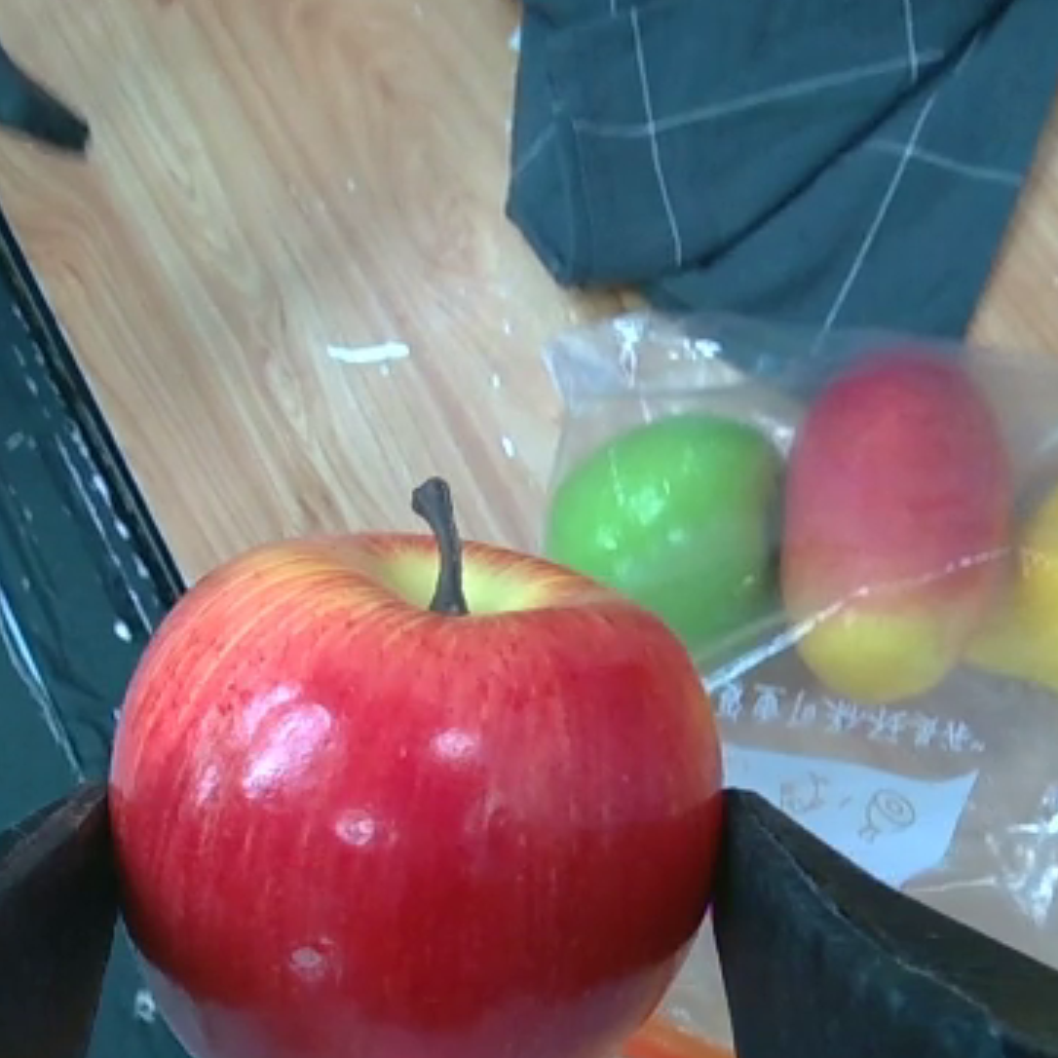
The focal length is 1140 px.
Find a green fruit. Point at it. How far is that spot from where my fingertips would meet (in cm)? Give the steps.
Where the fingertips would meet: pixel (418, 823), depth ~ 14.9 cm
Green fruit: pixel (661, 518), depth ~ 32.5 cm
Ahead = object depth - fingertip depth = 32.5 - 14.9 = 17.6 cm
Right of the fingertips ~ 6.2 cm
Down from the fingertips ~ -6.4 cm
Total distance = sqrt(ahead**2 + right**2 + down**2) = sqrt(17.6**2 + 6.2**2 + (-6.4)**2) = 19.7 cm
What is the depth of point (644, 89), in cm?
38.9
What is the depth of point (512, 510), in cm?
41.5
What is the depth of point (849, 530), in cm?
29.9
